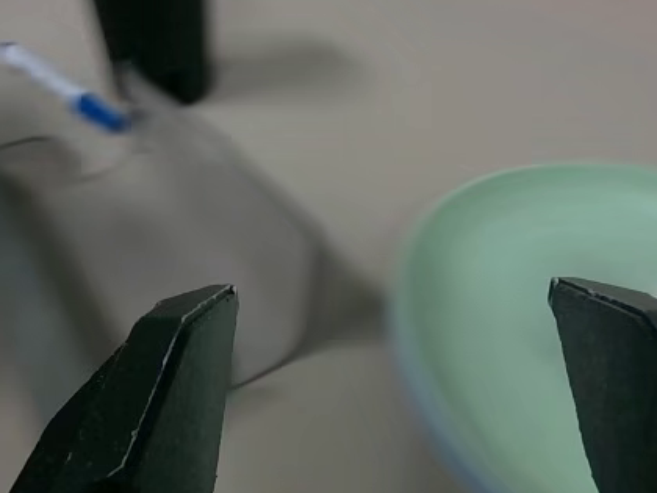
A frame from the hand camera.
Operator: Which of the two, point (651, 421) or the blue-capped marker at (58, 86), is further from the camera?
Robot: Comparing how far point (651, 421) and the blue-capped marker at (58, 86) are from the camera, the farther is the blue-capped marker at (58, 86).
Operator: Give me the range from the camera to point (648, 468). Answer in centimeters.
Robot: Point (648, 468) has a depth from the camera of 7.3 centimeters.
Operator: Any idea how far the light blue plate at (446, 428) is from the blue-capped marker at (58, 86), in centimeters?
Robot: The Euclidean distance from the light blue plate at (446, 428) to the blue-capped marker at (58, 86) measures 28.0 centimeters.
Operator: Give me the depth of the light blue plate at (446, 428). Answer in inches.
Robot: The distance between the lens and the light blue plate at (446, 428) is 6.9 inches.
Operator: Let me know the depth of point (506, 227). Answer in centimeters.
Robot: The distance between the lens and point (506, 227) is 24.7 centimeters.
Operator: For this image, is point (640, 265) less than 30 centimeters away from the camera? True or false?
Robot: true
